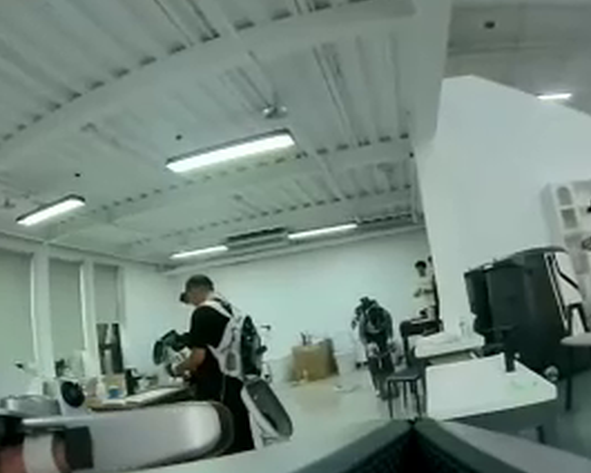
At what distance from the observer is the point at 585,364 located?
6.166 ft

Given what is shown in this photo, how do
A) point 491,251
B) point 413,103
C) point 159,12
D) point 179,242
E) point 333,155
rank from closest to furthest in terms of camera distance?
1. point 159,12
2. point 413,103
3. point 491,251
4. point 333,155
5. point 179,242

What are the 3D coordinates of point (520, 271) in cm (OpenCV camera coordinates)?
(169.4, 26.0, 216.8)

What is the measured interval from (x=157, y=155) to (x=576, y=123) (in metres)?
5.129

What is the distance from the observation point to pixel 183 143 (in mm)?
3497

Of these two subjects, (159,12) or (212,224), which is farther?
(212,224)

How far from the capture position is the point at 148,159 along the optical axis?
3711 mm

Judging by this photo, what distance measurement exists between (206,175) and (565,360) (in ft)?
13.897

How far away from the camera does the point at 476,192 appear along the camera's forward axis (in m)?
3.453

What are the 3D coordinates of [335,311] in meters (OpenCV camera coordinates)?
(0.610, 1.204, 5.394)

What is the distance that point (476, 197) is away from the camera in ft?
11.279

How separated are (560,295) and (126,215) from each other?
5109 mm

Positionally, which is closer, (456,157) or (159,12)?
(159,12)

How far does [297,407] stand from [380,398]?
1.118m

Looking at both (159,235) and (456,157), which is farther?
(159,235)

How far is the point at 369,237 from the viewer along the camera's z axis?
5.538 m

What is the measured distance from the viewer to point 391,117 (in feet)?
10.614

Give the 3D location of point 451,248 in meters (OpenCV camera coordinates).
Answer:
(1.411, 0.105, 2.857)

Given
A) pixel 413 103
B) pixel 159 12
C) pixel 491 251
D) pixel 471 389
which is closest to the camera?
pixel 471 389

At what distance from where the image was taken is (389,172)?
14.639ft

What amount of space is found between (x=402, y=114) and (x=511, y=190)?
5.324ft

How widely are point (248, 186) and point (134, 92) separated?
1993 millimetres

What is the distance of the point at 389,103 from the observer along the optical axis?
300.1cm
